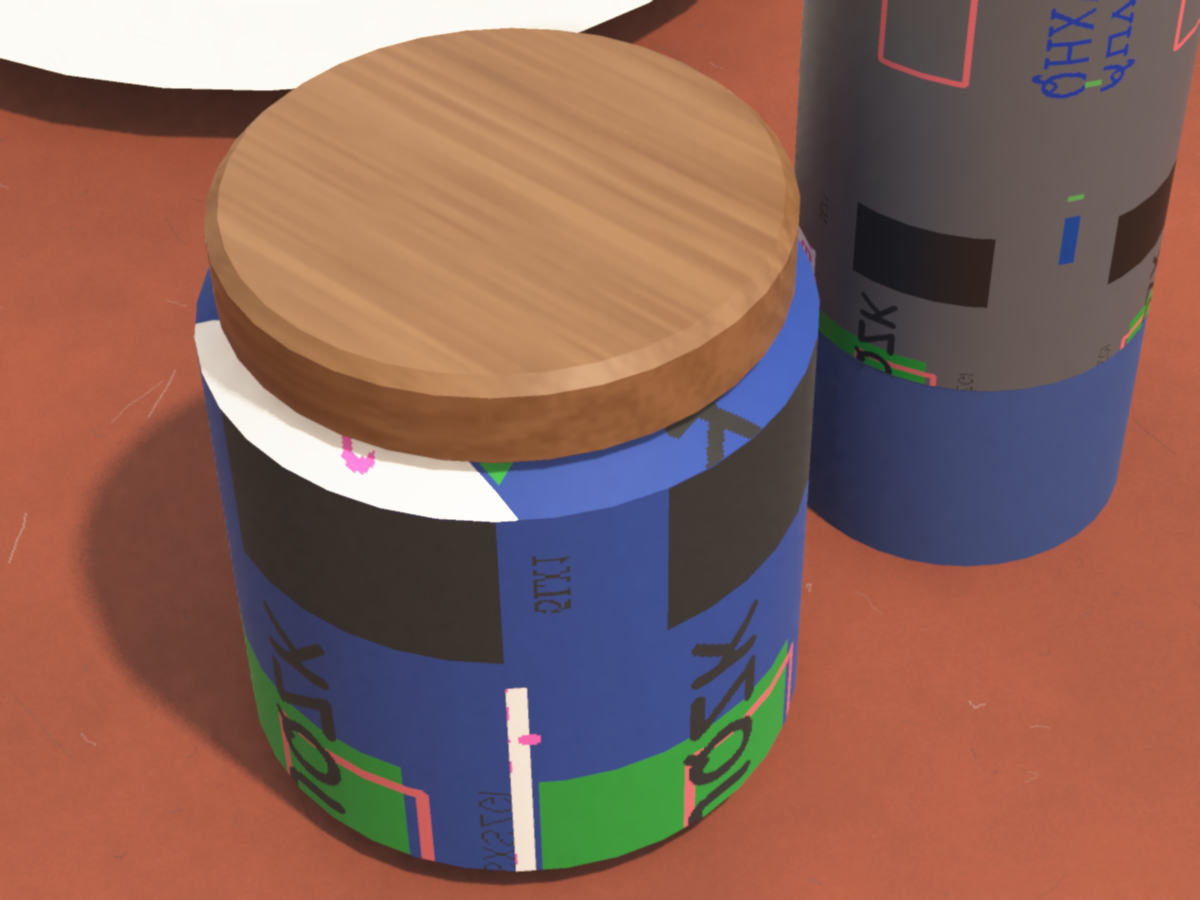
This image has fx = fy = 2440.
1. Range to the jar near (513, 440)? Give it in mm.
approx. 307 mm
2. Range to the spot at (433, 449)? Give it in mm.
approx. 309 mm
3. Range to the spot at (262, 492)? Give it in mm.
approx. 328 mm
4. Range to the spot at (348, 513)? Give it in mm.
approx. 317 mm
